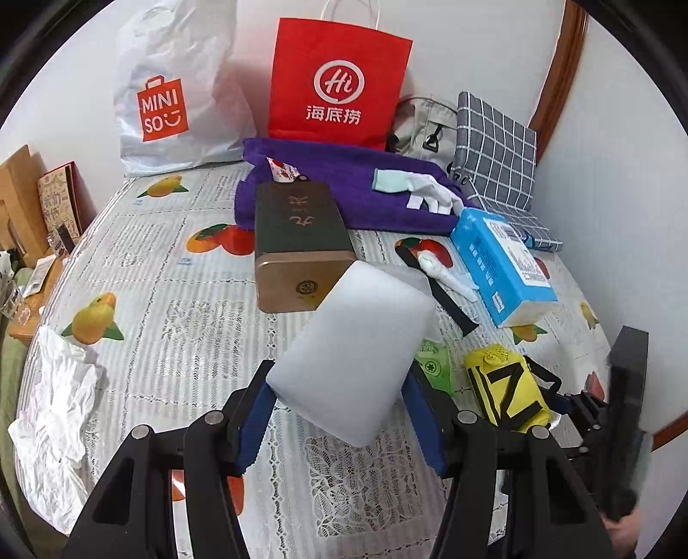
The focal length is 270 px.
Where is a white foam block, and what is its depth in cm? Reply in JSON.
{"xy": [342, 371], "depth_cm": 9.5}
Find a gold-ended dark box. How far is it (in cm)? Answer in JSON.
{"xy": [304, 251], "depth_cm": 19.4}
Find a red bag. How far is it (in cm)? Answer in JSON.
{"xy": [338, 76], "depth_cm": 32.6}
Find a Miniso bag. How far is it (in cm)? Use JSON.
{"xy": [182, 113], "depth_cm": 26.0}
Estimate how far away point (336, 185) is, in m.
0.380
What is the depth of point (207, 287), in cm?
23.2
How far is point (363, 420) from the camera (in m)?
0.090
